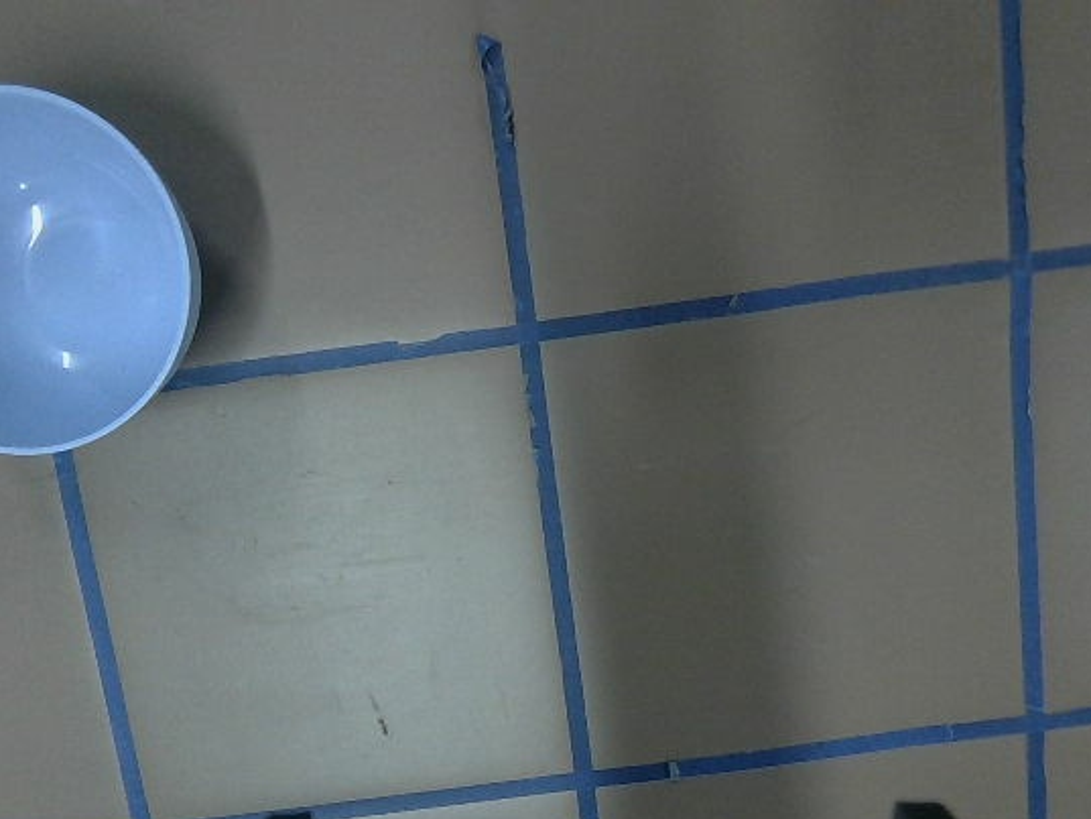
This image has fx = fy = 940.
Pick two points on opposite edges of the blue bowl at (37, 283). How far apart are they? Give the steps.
Real span ≈ 14.8 cm
Edges: (34, 90), (34, 452)
Span in pixels = 452 - 90 = 362 px
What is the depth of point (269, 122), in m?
0.442
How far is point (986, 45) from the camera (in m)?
0.435
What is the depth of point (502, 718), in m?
0.495
